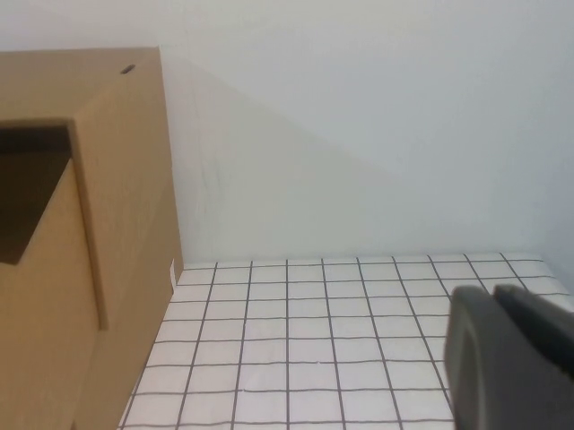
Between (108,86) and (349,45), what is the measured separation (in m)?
0.305

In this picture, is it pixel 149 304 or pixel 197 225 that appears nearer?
pixel 149 304

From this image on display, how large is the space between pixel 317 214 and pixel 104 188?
363 mm

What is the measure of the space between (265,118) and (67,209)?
36.1cm

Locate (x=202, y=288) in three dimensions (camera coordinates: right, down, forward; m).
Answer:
(-0.096, 0.084, 0.673)

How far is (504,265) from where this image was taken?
0.694 m

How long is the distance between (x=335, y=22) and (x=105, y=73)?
270 millimetres

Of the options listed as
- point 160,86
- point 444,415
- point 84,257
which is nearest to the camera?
point 84,257

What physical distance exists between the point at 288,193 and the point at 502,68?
28.8 centimetres

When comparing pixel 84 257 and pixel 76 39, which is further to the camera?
pixel 76 39

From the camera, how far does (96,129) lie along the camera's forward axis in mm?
368

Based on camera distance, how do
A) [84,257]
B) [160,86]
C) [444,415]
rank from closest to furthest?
[84,257] < [444,415] < [160,86]

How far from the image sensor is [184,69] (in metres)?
0.621

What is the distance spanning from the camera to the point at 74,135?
331mm

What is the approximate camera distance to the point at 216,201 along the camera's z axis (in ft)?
2.278

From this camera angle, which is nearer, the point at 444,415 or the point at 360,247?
the point at 444,415

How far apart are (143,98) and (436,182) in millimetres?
374

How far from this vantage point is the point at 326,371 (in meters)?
0.522

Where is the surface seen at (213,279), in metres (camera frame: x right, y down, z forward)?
(-0.085, 0.075, 0.688)

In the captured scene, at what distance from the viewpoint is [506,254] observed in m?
0.719

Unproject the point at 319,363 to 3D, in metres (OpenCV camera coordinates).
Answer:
(0.039, 0.140, 0.532)

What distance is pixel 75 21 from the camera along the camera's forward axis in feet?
1.958

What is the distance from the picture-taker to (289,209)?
0.701 m
